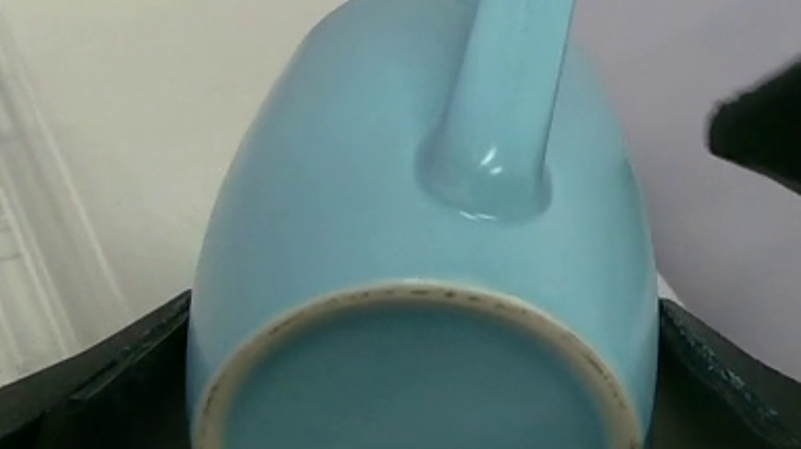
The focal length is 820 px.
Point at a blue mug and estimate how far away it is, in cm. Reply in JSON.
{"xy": [423, 354], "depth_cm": 9.9}
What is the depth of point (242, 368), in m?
0.099
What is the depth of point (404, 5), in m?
0.138
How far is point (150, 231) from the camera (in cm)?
53.5
